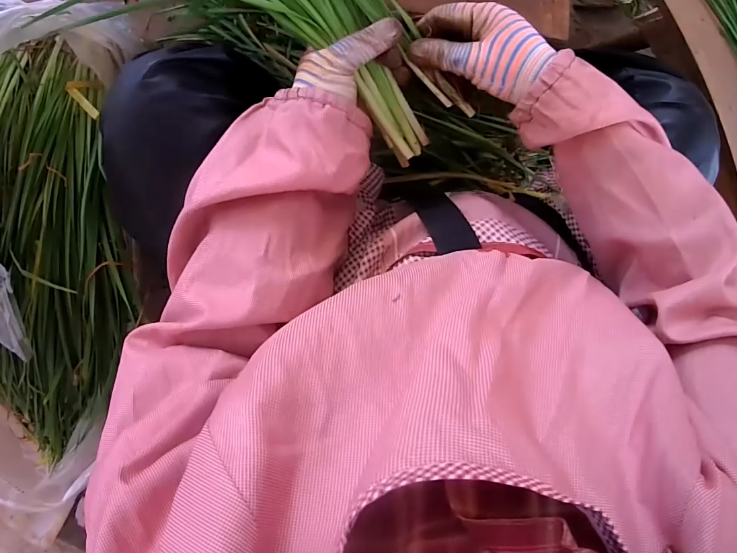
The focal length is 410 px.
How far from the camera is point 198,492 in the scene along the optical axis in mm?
133

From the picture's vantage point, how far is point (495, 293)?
0.203 meters

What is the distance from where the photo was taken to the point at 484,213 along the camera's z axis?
31.4 centimetres

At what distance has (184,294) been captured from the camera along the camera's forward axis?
265 millimetres

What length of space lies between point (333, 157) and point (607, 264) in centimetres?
22.4

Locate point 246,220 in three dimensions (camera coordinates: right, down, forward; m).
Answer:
(-0.084, -0.039, 0.274)

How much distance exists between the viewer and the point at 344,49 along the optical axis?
0.263 meters

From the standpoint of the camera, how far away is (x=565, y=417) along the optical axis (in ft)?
0.536

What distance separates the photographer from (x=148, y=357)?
247 millimetres

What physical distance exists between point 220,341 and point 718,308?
0.322 metres

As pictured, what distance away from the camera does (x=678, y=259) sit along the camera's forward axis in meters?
0.212

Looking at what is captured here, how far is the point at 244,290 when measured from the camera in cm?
26.0

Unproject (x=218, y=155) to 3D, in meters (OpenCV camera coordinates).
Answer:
(-0.106, -0.087, 0.272)

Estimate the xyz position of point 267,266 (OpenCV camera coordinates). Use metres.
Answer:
(-0.067, -0.007, 0.268)
